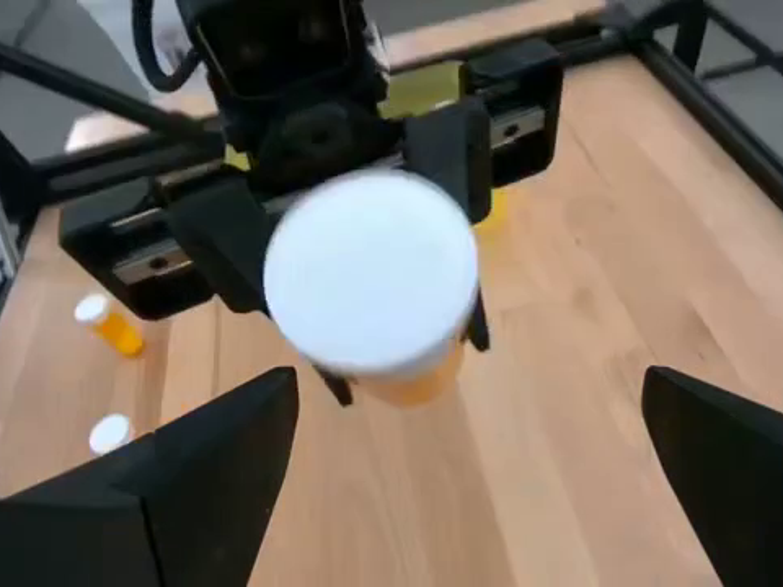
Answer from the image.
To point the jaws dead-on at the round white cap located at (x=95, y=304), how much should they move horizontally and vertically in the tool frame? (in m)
It's 0.269m left and 0.098m down in the gripper's frame.

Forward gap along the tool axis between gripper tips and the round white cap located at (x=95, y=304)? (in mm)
Approximately 291mm.

